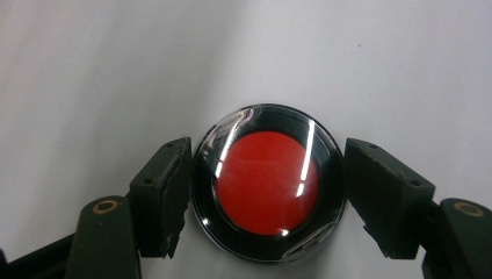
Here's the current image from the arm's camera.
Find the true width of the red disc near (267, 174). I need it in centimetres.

Around 3.5 centimetres across.

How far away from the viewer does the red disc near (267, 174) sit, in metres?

Roughly 0.089 metres from the viewpoint.

